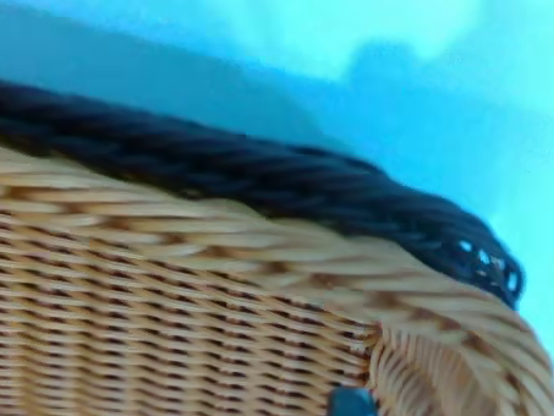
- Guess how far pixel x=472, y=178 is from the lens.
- 325 millimetres
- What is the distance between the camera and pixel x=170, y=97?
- 329 millimetres
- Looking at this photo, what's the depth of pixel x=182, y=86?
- 328 millimetres
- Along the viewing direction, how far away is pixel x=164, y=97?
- 330 millimetres
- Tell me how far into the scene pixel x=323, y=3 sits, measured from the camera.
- 311 millimetres
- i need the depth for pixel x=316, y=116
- 325 millimetres
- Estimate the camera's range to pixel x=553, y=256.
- 335 millimetres
